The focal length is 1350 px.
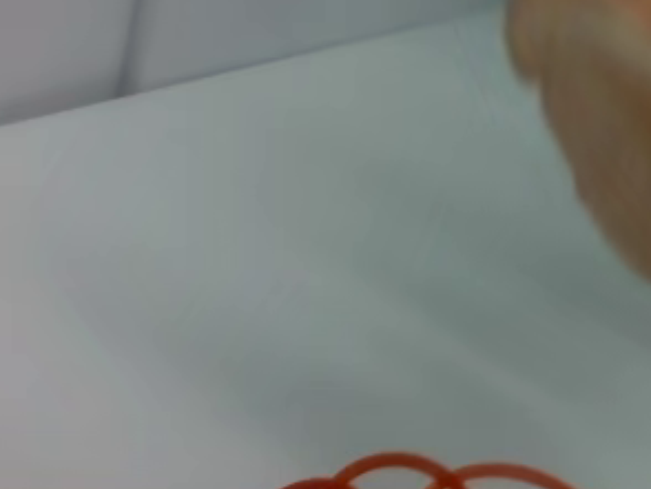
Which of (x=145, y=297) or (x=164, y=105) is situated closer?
(x=145, y=297)

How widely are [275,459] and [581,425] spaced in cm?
11.6

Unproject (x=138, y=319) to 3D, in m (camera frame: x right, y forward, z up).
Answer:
(-0.060, 0.444, -0.024)

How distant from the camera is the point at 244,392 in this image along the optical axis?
423mm

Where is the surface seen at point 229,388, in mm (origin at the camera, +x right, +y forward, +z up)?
(-30, 423, -45)

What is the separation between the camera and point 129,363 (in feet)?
1.380

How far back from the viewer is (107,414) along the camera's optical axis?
397mm

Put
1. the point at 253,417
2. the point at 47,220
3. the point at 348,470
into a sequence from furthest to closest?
the point at 47,220, the point at 253,417, the point at 348,470

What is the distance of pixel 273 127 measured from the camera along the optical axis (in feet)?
1.968

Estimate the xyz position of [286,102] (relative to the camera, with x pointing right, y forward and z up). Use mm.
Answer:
(-18, 629, 66)

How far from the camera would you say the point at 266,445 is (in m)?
0.402

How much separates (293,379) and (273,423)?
0.026 m

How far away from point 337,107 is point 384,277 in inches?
6.05

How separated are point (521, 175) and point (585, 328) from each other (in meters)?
0.130

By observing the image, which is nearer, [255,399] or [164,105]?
[255,399]

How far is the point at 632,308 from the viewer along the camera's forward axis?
21.24 inches

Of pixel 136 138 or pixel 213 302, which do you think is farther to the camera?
pixel 136 138

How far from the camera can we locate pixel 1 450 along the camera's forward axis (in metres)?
0.373

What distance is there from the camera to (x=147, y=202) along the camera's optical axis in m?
0.513

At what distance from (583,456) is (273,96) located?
0.260 m

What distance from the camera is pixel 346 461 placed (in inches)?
15.96

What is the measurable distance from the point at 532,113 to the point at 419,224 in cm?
17.6

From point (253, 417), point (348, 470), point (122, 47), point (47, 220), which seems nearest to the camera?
point (348, 470)
